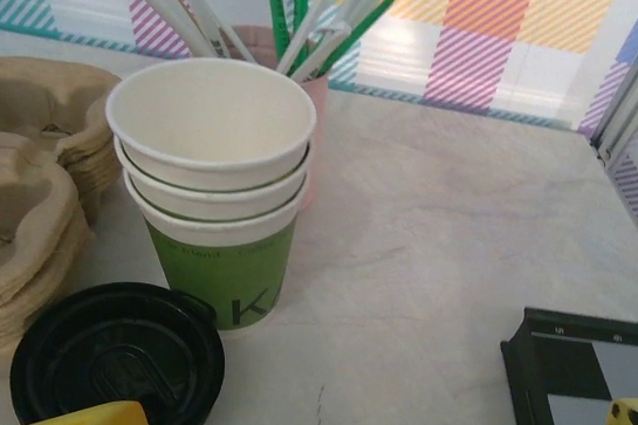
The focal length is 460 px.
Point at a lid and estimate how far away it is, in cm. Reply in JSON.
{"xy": [138, 342], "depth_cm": 24.2}
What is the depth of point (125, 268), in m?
0.307
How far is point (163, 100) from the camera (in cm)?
22.2
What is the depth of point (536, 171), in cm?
49.1
